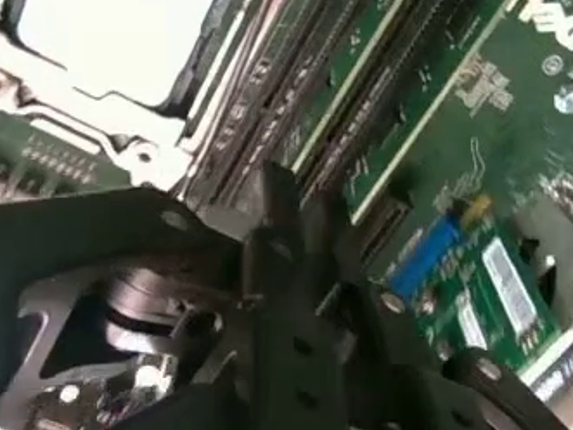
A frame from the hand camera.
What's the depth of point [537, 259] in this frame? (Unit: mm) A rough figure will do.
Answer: 172
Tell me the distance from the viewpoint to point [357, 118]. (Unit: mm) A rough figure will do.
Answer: 197
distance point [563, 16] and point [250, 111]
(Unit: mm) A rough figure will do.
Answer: 87
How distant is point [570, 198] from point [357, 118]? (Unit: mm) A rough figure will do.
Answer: 71
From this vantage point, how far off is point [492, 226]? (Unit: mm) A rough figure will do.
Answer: 191
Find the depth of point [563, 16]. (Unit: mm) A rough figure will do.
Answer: 186
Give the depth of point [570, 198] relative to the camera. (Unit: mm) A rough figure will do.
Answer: 212
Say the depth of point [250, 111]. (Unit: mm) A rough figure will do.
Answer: 197
